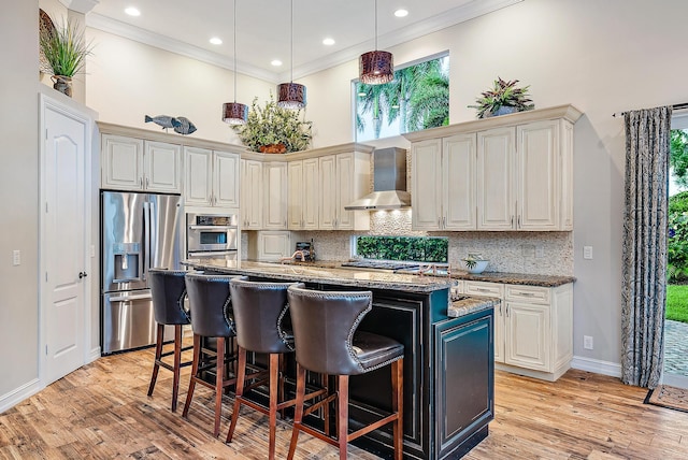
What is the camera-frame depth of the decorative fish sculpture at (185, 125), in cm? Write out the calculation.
Edge pixels: (173, 128), (196, 128)
Actual size across the view ≈ 31.0 cm
Size in pixels = 196 - 173 = 23 px
Focal length ≈ 430 px
Distance = focal length · actual size / size in pixels = 430 · 31.0 / 23 = 579.6 cm
